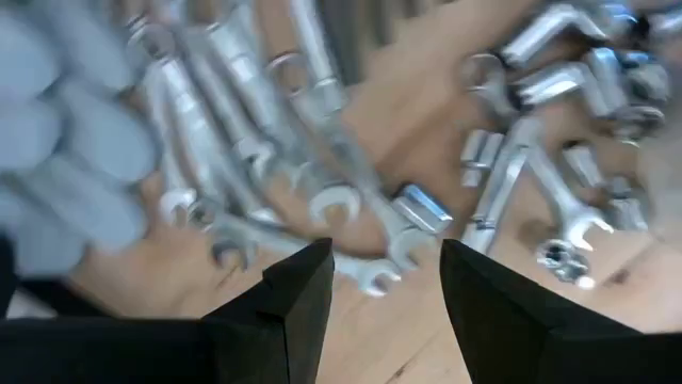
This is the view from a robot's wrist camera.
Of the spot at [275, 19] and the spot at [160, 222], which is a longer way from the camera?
The spot at [160, 222].
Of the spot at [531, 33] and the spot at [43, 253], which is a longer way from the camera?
The spot at [43, 253].
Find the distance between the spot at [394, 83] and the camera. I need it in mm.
152 millimetres.
